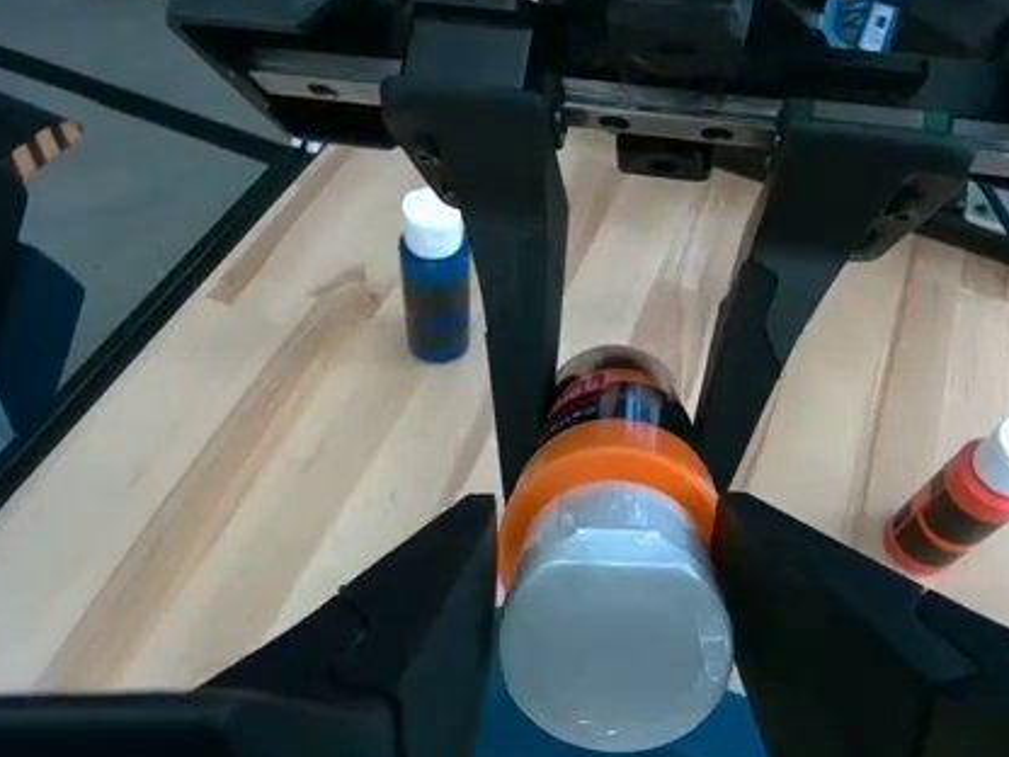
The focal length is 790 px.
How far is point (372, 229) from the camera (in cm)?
47.2
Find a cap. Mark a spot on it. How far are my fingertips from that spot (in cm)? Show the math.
Where the fingertips would meet: pixel (626, 533), depth ≈ 10.9 cm
Cap: pixel (614, 627), depth ≈ 8.9 cm
Ahead = object depth − fingertip depth = 8.9 − 10.9 = -2.0 cm
Right of the fingertips ≈ -0.3 cm
Down from the fingertips ≈ 0.7 cm
Total distance = √(ahead² + right² + down²) = √((-2.0)² + (-0.3)² + 0.7²) = 2.1 cm
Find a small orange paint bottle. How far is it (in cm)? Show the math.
Pixel: (976, 493)
Edges: (946, 464), (1002, 524)
Apparent span = √((1002 − 946)² + (524 − 464)²) = 82 px
Physical span ≈ 3.2 cm
Distance from the camera = focal length × physical span ÷ apparent span = 790 × 3.2 ÷ 82 = 30.8 cm
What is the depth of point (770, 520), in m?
0.095
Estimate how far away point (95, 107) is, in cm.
173.9
